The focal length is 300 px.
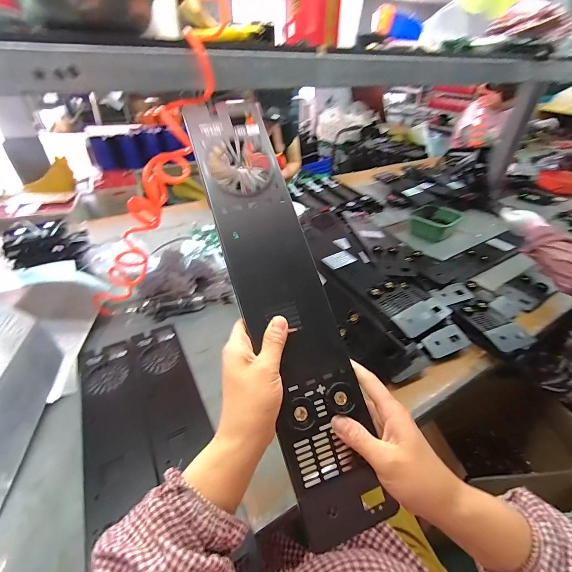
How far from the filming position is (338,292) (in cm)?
68.4

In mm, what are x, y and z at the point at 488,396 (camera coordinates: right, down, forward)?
(701, 384, 1054)

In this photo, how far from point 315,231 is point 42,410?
2.380 feet

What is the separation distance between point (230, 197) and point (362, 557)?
47.3cm

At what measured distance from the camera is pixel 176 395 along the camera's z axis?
1.884ft

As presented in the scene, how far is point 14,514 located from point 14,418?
132mm

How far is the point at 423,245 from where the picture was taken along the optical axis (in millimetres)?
1149

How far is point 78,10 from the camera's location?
37.6cm

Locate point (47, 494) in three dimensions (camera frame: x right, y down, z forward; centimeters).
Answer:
(-36.5, 32.0, 46.6)

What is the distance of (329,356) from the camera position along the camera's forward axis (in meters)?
0.33

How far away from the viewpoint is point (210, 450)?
26.1 cm

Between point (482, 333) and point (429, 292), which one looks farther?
point (429, 292)

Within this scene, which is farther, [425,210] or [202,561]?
[425,210]

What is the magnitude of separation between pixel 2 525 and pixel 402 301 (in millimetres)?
738

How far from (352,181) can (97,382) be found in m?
1.57

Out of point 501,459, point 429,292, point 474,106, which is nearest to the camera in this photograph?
point 429,292

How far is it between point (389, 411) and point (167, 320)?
0.60 meters

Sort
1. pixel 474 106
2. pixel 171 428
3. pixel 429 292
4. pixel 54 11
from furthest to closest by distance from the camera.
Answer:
pixel 474 106, pixel 429 292, pixel 171 428, pixel 54 11

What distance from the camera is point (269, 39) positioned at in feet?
2.02

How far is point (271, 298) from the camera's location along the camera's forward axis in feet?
1.10

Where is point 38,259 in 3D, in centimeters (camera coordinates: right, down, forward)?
(-66.2, -7.0, 81.1)

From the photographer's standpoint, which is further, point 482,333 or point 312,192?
point 312,192

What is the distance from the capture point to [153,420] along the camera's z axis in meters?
0.53
